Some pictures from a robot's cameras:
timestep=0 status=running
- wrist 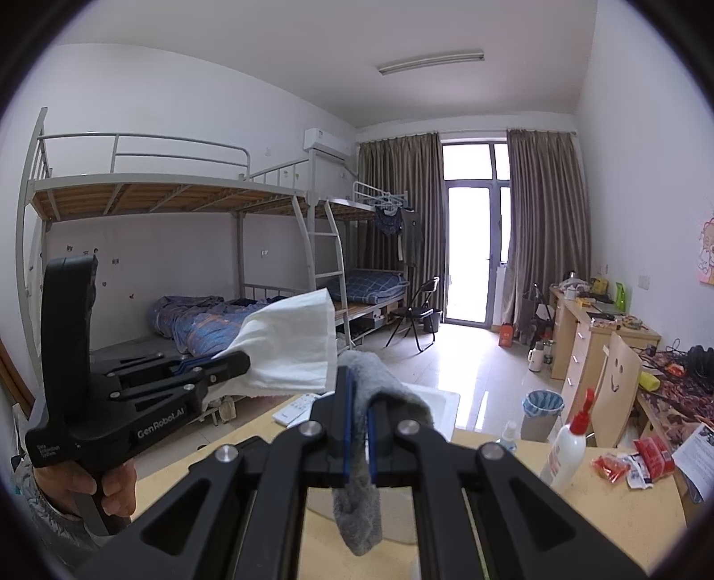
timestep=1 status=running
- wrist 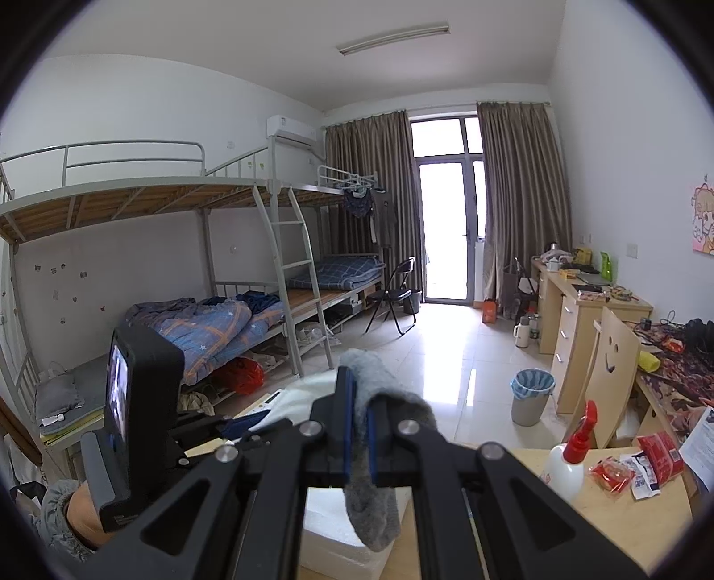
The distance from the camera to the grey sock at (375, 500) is 9 cm.
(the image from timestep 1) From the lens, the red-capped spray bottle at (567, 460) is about 18 cm away.
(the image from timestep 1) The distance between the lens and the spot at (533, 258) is 263 cm.
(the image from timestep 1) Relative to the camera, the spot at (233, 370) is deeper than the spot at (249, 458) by 168 cm.
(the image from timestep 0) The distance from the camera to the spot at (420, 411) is 10 cm.
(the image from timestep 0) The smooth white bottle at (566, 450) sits 24 cm from the camera.
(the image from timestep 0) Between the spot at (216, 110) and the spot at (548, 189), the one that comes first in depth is the spot at (216, 110).
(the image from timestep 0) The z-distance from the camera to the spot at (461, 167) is 330 cm.
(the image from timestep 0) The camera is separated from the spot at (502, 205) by 311 cm.
